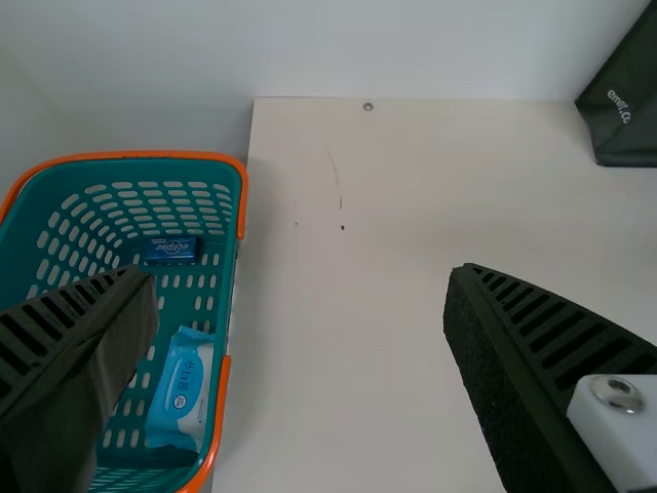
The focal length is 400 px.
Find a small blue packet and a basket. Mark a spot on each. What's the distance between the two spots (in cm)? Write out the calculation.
Small blue packet: pixel (177, 416), depth ≈ 48.3 cm
Basket: pixel (78, 218), depth ≈ 53.1 cm
Difference in the image plane ≈ 28.6 cm
Depth difference = 53.1 − 48.3 = 4.8 cm
Total distance = √(difference in the image plane² + depth difference²) = √(28.6² + 4.8²) = 29.0 cm
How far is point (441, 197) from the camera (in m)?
0.523
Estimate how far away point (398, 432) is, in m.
0.397
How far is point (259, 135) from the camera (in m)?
0.568
